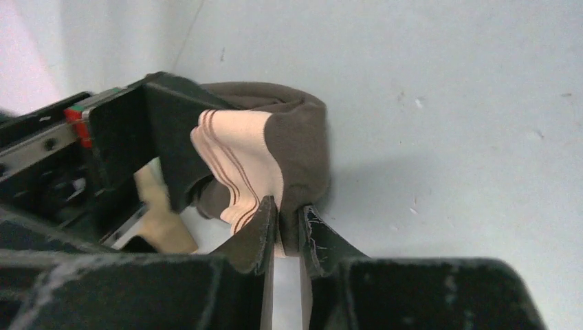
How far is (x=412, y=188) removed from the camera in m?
0.112

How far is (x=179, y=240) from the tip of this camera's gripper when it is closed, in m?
0.163

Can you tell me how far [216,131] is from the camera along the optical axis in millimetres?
136

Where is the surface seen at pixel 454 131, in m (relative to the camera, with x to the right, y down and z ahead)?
(0.052, -0.011, 0.095)

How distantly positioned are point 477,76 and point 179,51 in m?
0.183

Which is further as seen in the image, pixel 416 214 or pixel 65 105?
pixel 65 105

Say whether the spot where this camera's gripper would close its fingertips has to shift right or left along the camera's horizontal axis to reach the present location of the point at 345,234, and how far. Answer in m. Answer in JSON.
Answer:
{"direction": "right", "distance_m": 0.027}

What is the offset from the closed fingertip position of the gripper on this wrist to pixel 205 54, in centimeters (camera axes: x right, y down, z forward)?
(-5.2, -8.7, 3.0)

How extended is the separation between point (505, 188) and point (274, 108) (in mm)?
92

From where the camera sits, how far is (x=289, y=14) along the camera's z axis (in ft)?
0.410

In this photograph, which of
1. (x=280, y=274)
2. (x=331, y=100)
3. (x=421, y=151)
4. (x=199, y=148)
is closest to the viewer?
(x=280, y=274)

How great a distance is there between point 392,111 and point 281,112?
4.9 centimetres

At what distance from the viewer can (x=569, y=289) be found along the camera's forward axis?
0.285 ft

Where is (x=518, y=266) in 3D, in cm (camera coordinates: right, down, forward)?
(7.3, 3.3, 9.5)

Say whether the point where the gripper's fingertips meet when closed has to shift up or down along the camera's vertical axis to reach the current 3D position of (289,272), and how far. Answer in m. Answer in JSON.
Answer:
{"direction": "down", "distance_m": 0.052}

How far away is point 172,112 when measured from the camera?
157 millimetres

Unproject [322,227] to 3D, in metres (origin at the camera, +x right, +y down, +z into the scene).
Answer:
(0.010, 0.021, 0.101)

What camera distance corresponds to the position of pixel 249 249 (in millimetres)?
82

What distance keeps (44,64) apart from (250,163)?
2.120 ft

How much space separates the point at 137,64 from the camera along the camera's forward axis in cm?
26.0

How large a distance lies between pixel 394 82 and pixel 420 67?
0.010 meters

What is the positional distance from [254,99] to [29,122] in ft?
0.317

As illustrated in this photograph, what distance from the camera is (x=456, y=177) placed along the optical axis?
0.325 ft

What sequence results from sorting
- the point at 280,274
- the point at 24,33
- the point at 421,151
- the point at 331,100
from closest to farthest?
the point at 280,274 → the point at 421,151 → the point at 331,100 → the point at 24,33

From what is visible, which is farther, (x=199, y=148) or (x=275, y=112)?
(x=199, y=148)

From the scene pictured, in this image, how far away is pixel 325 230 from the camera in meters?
0.098

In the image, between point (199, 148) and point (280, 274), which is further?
point (199, 148)
